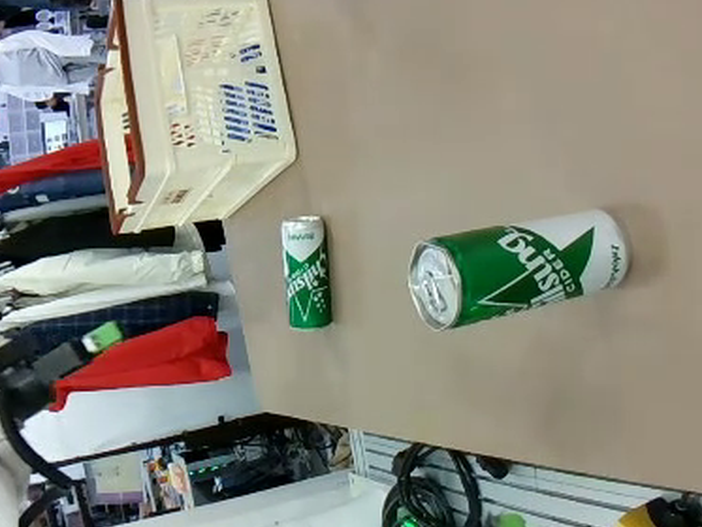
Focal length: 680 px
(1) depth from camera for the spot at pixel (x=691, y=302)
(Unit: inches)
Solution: About 14.3 inches.
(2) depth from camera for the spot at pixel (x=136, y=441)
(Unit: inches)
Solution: About 103.0 inches.
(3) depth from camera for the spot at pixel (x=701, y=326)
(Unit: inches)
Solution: About 14.2 inches.
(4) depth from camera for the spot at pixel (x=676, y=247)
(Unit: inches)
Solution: About 14.6 inches.
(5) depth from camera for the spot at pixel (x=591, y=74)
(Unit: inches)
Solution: About 16.2 inches.
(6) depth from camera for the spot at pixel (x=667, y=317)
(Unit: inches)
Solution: About 15.1 inches.
